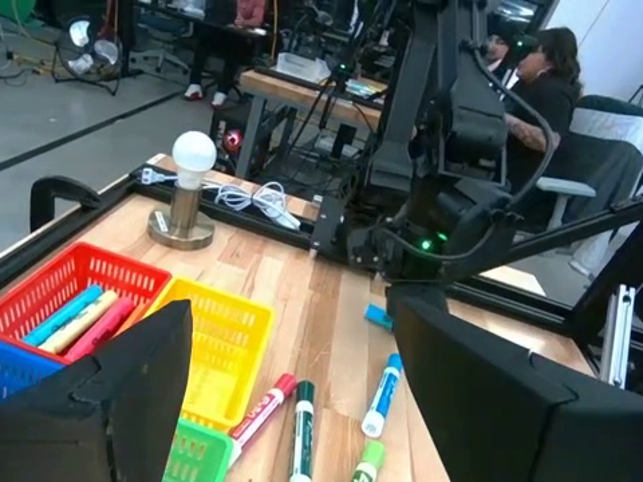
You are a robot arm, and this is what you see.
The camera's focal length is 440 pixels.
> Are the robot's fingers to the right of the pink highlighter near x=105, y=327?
Yep
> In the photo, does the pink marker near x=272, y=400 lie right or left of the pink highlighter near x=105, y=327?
Right
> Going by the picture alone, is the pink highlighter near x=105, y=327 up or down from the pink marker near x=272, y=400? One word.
Up
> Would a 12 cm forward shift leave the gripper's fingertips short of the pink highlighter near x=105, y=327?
Yep
